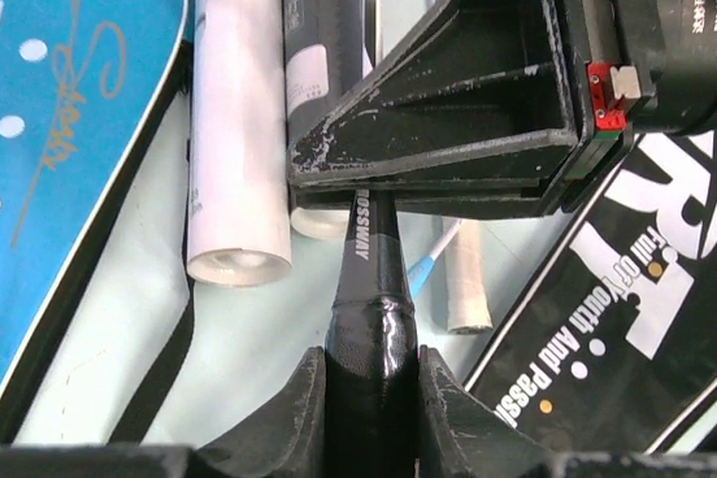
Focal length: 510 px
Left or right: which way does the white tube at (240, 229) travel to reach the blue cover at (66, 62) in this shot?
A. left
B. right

A

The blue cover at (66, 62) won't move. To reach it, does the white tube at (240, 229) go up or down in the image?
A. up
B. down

A

